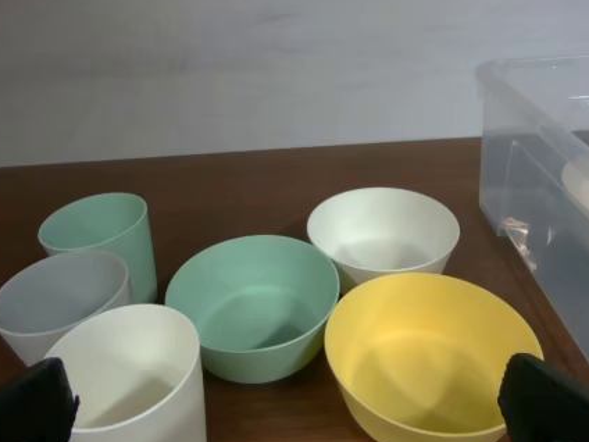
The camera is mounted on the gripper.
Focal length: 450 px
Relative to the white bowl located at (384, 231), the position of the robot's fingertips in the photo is lower.
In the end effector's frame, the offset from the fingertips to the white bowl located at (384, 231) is 8.5 cm right, 12.0 cm down and 30.0 cm forward.
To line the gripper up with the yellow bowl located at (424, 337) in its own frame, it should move 9.3 cm right and 13.9 cm down.
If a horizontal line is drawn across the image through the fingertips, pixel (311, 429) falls below it.
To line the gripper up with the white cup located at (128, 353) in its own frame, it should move 9.2 cm left and 10.7 cm down.
